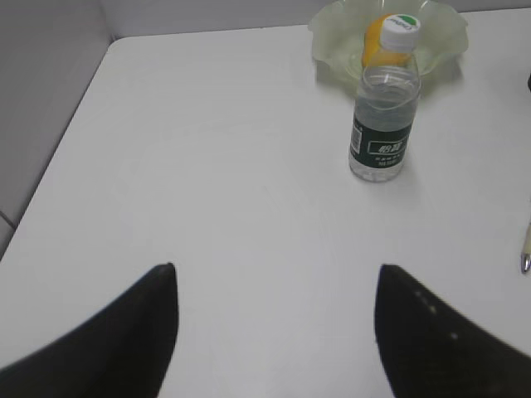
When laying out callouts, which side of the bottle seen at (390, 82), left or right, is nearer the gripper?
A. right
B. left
B. left
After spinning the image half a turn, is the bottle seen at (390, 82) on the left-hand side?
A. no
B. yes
B. yes
